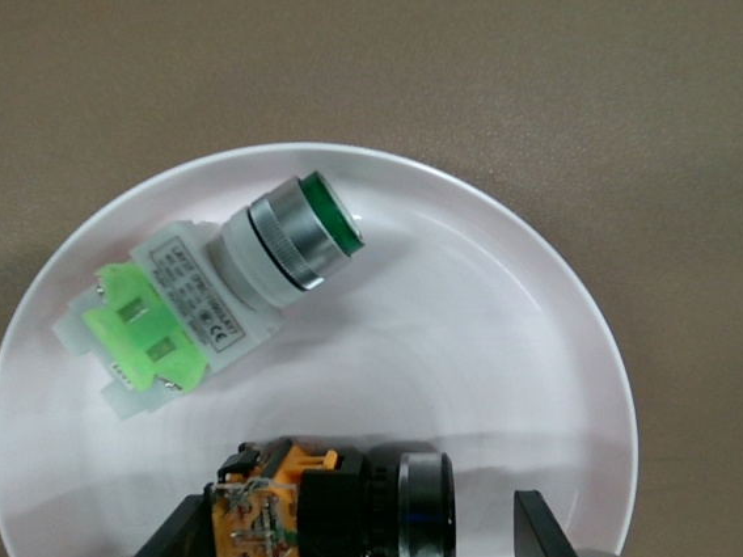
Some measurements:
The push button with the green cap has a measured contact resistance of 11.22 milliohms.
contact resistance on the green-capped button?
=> 11.22 milliohms
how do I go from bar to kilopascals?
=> Multiply the bar value by 100 to get kilopascals.
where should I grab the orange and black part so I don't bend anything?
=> by the black cylindrical body
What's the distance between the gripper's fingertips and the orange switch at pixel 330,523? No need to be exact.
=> 3 centimeters.
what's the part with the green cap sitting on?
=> a white plate
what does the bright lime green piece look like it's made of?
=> It looks like molded plastic.
